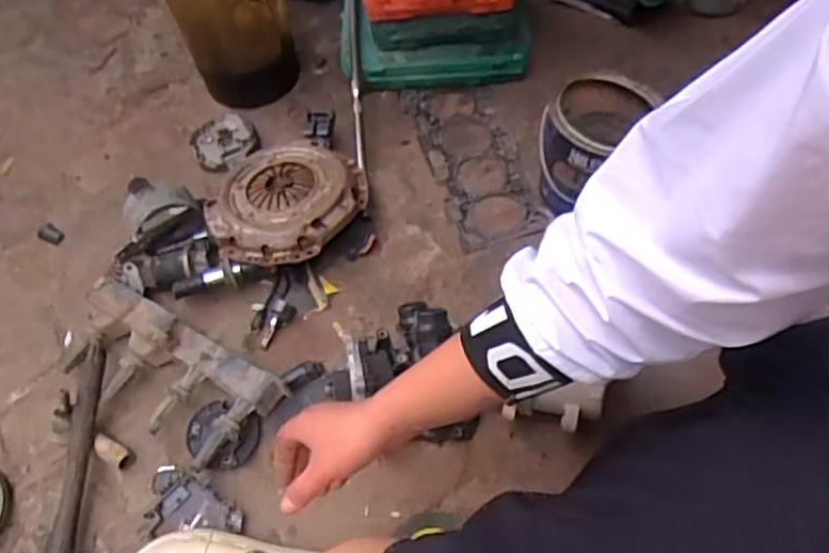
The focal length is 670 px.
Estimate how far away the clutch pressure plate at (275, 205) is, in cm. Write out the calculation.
Opposite edges: (205, 205), (366, 204)
Real size ≈ 22.0 cm
Size in pixels = sqrt((366 - 205)^2 + (205 - 204)^2) = 161 px
Depth = focal length * real size / size in pixels = 670 * 22.0 / 161 = 91.6 cm
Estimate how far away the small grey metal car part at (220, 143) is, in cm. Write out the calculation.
Opposite edges: (195, 159), (255, 127)
Real size ≈ 10.7 cm
Size in pixels = sqrt((255 - 195)^2 + (159 - 127)^2) = 68 px
Depth = focal length * real size / size in pixels = 670 * 10.7 / 68 = 105.4 cm
